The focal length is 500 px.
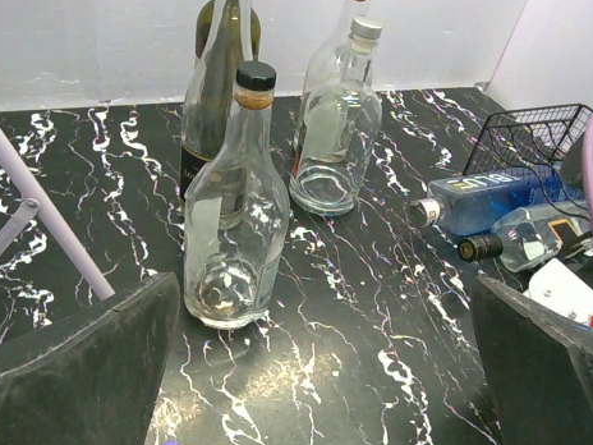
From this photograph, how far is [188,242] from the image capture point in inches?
17.26

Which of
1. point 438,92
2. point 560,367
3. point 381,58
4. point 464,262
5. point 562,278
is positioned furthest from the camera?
point 438,92

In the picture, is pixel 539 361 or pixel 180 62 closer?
pixel 539 361

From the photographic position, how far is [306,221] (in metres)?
0.63

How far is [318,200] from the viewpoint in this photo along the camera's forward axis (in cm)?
63.3

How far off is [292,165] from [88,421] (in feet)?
2.09

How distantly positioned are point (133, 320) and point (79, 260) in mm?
327

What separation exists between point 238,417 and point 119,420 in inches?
13.50

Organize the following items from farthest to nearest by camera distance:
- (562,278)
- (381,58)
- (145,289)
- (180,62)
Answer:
(381,58) → (180,62) → (562,278) → (145,289)

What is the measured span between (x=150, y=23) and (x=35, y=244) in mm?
353

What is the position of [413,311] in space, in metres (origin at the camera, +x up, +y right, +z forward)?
(-0.100, 0.131, 0.553)

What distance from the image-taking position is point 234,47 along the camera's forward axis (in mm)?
469

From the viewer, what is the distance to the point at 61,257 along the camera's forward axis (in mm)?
528

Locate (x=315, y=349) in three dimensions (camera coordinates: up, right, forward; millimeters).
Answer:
(-126, 19, 494)

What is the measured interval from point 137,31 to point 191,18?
0.253 feet

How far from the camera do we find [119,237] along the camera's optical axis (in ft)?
1.84

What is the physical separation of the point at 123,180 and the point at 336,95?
282mm

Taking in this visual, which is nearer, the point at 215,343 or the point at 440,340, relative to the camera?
the point at 215,343

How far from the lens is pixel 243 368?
46.6 centimetres

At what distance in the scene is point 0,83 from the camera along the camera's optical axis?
683mm

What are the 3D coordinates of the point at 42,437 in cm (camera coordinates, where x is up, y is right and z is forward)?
(-3.4, -4.0, 8.2)

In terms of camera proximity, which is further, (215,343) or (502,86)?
(502,86)

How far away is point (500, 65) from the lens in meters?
1.05
